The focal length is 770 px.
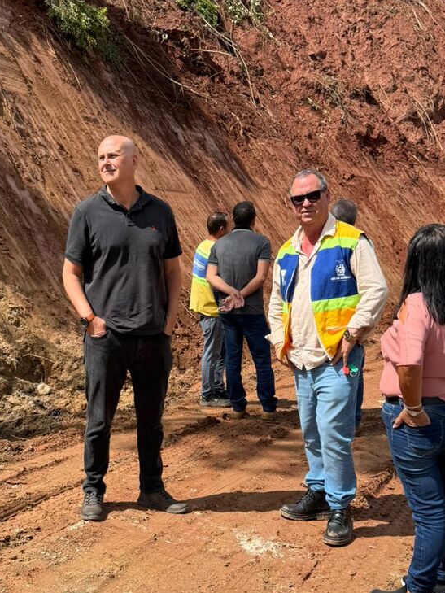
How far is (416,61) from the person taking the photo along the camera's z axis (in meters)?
18.6

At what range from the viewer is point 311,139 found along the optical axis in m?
15.6

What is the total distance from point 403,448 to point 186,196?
29.2ft

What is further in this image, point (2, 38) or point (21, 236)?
point (2, 38)

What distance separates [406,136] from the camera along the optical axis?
17.5 m

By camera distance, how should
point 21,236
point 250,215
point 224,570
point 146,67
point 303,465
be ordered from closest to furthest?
point 224,570 → point 303,465 → point 250,215 → point 21,236 → point 146,67

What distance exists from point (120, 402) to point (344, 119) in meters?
10.9

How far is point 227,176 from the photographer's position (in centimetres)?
1330

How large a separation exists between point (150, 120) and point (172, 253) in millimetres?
8228

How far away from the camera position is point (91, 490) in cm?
485

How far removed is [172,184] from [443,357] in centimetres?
895

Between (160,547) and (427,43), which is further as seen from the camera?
(427,43)

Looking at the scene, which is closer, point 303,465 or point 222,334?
point 303,465

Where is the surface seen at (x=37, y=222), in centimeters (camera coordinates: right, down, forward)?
(-220, -86, 924)

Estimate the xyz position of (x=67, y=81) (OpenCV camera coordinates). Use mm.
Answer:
(-2246, -3062, 11486)

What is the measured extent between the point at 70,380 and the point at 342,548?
3.75m

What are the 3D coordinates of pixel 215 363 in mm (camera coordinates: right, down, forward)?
(-69, 700, 7951)

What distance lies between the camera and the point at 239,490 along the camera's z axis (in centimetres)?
550

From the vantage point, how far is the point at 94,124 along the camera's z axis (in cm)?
1137

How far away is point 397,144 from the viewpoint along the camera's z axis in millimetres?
17161

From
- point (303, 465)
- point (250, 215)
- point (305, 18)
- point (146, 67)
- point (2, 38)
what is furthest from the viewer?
point (305, 18)

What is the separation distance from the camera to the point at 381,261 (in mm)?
14221

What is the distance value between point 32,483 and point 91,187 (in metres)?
5.74
